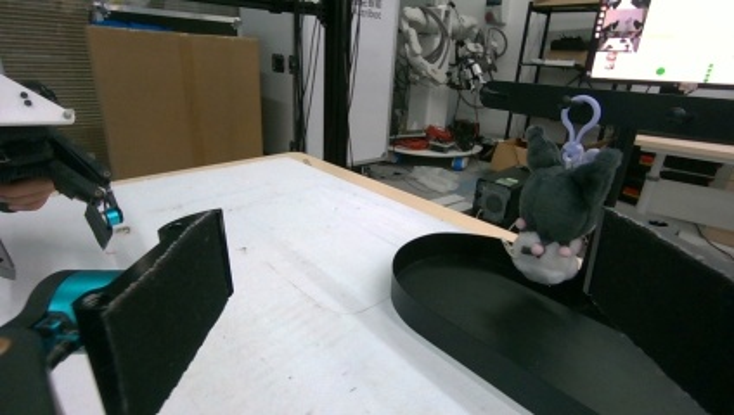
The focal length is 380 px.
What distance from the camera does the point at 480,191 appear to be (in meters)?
1.686

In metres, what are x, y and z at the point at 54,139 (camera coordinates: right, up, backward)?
(-0.276, 0.060, -0.329)

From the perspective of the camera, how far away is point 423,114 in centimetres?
319.5

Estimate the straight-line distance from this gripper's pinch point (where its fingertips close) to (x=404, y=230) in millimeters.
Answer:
371

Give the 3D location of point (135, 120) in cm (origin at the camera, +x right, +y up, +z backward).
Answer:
(-109.0, 40.9, -176.1)

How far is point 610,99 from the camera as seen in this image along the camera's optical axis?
27.3 centimetres

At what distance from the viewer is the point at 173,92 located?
5.929 feet

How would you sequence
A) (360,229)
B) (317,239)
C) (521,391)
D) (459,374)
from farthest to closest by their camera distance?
(360,229) → (317,239) → (459,374) → (521,391)

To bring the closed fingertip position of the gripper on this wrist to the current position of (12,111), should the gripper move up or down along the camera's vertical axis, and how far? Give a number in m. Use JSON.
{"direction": "up", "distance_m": 0.078}

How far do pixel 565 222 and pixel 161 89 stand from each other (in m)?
1.947

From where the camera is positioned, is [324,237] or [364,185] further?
[364,185]

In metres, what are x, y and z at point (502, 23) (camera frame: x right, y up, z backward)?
(1.155, 1.568, -3.193)

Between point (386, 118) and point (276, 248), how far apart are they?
2438 millimetres

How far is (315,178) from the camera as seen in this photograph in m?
0.658

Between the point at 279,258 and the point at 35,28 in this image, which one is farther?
the point at 35,28

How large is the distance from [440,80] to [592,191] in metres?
2.816

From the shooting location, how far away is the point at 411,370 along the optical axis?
0.886ft

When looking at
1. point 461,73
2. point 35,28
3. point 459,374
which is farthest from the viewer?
point 461,73

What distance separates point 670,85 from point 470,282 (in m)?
1.502

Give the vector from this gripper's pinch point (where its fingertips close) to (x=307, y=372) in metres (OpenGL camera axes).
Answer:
(-0.051, -0.111, -0.152)

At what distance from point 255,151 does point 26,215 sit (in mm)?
1710

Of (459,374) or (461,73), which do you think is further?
(461,73)

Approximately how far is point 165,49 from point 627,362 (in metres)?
2.017

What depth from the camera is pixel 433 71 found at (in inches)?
112.40

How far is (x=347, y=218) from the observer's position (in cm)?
50.7

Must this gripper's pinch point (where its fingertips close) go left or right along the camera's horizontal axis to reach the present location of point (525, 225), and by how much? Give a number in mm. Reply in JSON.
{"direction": "right", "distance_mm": 127}

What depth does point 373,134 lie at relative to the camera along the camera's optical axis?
107.34 inches
